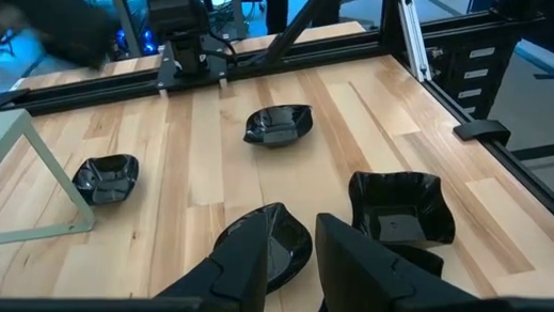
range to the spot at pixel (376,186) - 35.9 cm
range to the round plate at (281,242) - 32.3 cm
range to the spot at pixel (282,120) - 47.6 cm
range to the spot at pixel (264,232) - 9.0 cm
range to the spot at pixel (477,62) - 68.0 cm
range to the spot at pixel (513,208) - 35.2 cm
